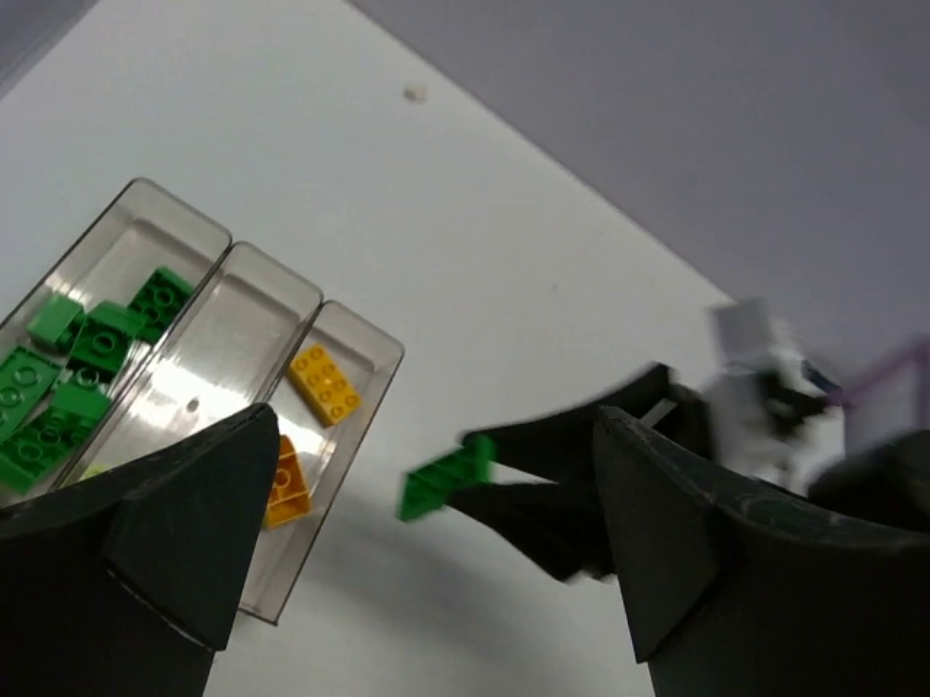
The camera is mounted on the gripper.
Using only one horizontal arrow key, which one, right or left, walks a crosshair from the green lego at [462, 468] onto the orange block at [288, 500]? left
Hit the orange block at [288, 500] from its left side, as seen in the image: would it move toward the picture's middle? yes
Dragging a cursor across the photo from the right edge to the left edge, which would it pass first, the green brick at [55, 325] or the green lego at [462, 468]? the green lego
